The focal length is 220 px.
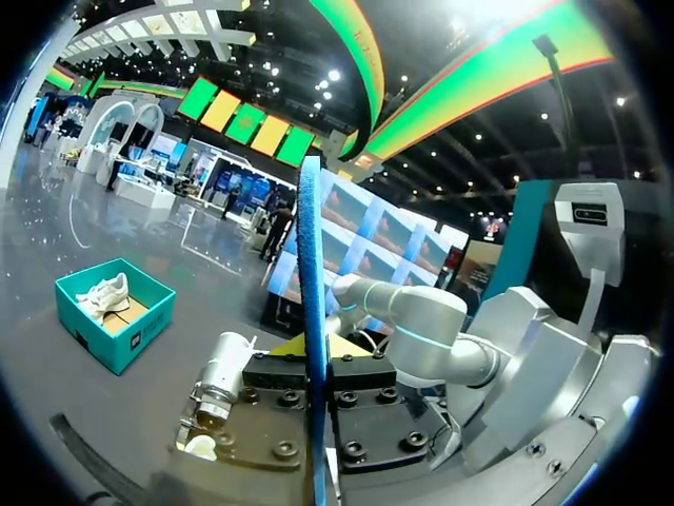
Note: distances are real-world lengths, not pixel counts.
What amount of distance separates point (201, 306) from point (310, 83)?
6.709 m

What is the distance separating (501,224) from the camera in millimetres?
6144

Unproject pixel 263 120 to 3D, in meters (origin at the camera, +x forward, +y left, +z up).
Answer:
(6.572, 2.220, 4.523)

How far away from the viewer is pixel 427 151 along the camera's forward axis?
6.415 meters

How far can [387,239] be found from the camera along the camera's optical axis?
2.359 metres

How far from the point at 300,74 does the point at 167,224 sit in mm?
5343

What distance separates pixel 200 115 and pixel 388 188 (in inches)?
279.77

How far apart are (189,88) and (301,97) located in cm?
453.7

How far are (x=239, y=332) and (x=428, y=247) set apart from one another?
2265 millimetres

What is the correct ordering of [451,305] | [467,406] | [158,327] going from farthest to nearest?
[158,327], [467,406], [451,305]

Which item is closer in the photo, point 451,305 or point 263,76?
point 451,305

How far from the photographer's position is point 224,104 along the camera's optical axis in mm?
5878

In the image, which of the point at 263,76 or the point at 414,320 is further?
the point at 263,76

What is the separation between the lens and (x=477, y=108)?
344.0 centimetres

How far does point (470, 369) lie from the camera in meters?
0.347

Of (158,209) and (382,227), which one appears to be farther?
(158,209)

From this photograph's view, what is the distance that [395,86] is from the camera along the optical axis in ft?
15.099

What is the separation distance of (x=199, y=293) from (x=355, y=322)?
246.4 centimetres

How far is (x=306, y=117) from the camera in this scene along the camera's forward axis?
6900mm

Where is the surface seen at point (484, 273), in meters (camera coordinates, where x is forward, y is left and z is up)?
(5.563, -4.791, -0.682)

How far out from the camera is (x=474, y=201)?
709.2 cm

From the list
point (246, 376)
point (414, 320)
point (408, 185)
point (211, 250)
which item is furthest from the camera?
point (408, 185)

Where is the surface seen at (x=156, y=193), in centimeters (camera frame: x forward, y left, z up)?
(388.4, 393.3, 132.5)
